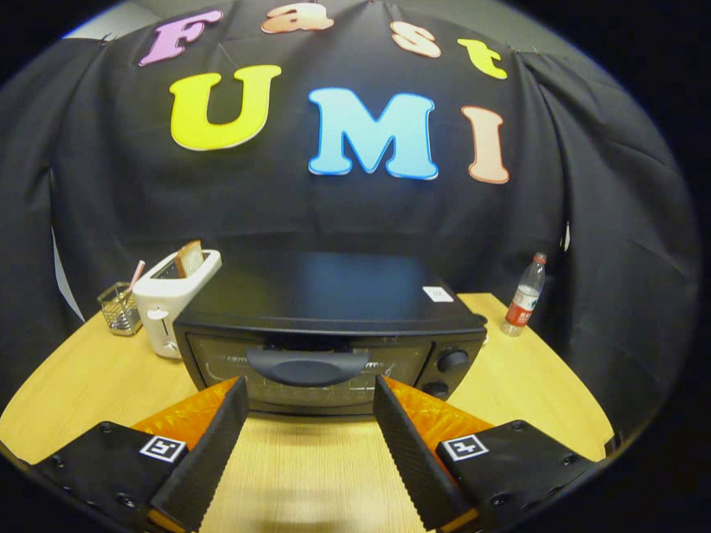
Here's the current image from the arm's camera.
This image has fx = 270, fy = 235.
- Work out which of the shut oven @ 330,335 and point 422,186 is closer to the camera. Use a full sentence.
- Between the shut oven @ 330,335 and point 422,186, the one more in the foreground is the shut oven @ 330,335.
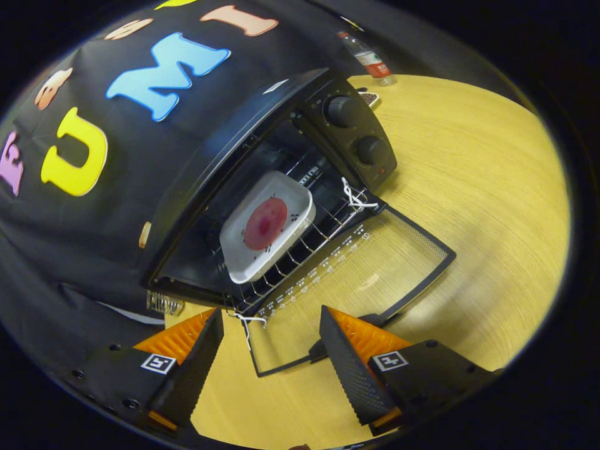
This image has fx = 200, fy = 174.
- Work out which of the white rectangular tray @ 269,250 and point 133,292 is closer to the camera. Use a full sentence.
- Between the white rectangular tray @ 269,250 and point 133,292, the one more in the foreground is the white rectangular tray @ 269,250.
